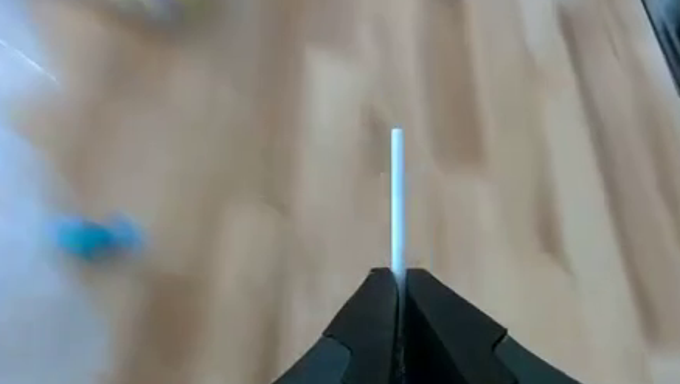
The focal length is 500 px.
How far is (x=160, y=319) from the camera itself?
0.283 metres

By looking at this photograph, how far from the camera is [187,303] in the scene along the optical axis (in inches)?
11.38

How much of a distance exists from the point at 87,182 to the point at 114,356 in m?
0.116

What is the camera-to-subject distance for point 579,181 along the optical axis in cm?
36.1

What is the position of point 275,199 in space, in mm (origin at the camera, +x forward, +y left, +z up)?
(332, 42, -5)

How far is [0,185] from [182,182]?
109 mm

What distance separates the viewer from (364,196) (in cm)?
33.9

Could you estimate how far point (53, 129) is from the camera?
344 mm

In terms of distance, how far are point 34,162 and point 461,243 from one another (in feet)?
0.922

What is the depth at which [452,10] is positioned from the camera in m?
0.452

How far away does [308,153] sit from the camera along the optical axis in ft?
1.162

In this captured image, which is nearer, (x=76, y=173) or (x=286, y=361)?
(x=286, y=361)

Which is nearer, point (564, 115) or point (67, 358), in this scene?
point (67, 358)

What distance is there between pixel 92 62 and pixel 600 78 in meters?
0.406

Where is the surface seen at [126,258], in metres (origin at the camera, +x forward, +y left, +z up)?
(0.300, 0.126, -0.040)

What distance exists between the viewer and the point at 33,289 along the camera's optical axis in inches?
11.25

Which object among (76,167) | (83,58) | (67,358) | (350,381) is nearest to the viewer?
(350,381)

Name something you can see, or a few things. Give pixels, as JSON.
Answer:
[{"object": "blue-wrapped stick candy", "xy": [398, 204]}]
